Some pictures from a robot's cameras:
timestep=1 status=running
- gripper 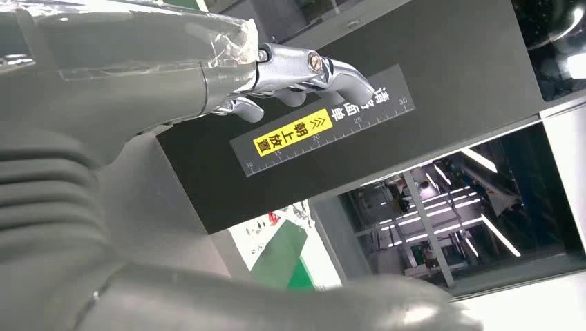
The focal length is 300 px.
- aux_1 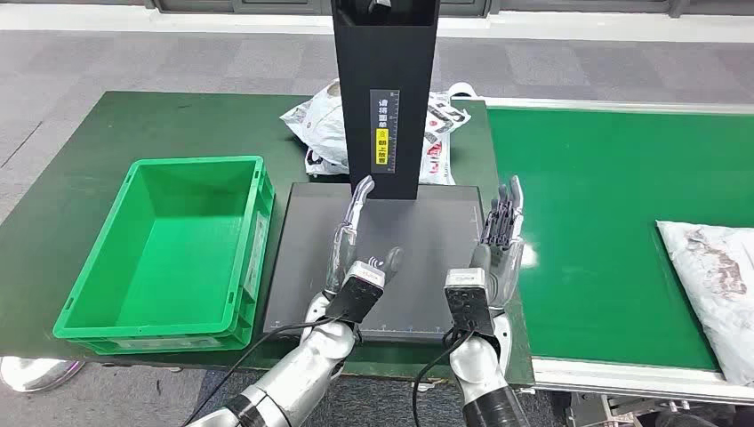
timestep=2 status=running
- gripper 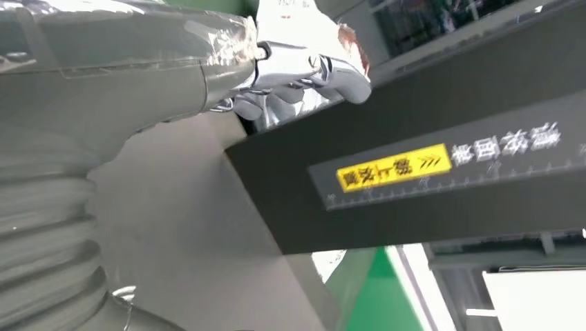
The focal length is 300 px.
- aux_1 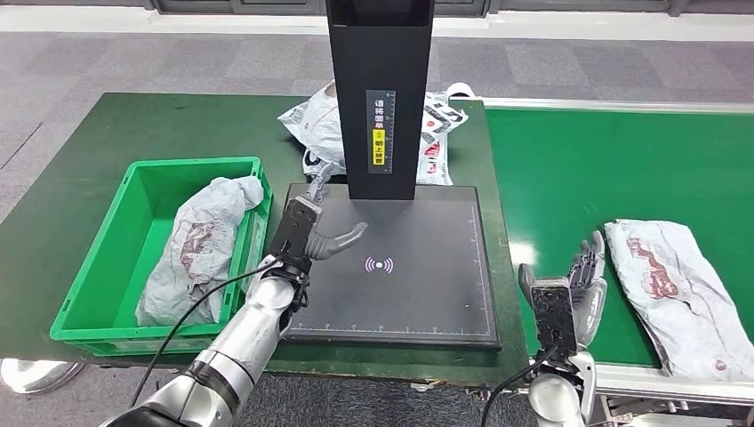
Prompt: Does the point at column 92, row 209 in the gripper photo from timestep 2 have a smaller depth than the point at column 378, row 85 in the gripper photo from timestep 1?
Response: Yes.

